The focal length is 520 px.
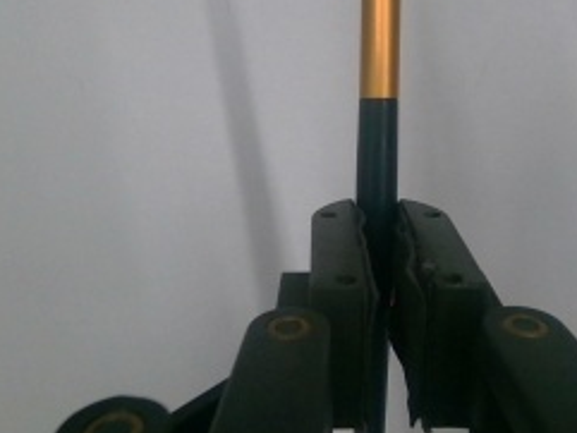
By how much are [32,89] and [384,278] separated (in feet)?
0.437

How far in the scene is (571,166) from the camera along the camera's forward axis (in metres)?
0.160

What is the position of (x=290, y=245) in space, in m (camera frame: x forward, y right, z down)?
(0.161, 0.001, 0.009)

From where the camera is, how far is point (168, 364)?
15.9 cm

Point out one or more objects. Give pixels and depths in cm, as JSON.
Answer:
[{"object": "brush", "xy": [377, 77], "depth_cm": 8.2}]

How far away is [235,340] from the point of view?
15.9cm

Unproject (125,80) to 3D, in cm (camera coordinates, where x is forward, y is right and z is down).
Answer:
(16.7, -5.1, -4.3)

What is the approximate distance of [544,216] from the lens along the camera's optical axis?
159 millimetres

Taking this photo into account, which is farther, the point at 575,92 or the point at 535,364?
the point at 575,92

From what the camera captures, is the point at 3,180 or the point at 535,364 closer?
the point at 535,364

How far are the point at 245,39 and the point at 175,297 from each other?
84 millimetres

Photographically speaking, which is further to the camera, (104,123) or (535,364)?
(104,123)

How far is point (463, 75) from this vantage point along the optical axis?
16.4cm

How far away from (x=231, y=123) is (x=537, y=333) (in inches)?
4.79

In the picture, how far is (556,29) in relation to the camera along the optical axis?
16.4 centimetres

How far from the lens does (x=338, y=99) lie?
165 millimetres

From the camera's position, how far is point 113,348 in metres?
0.160

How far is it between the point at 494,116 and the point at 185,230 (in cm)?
10.4
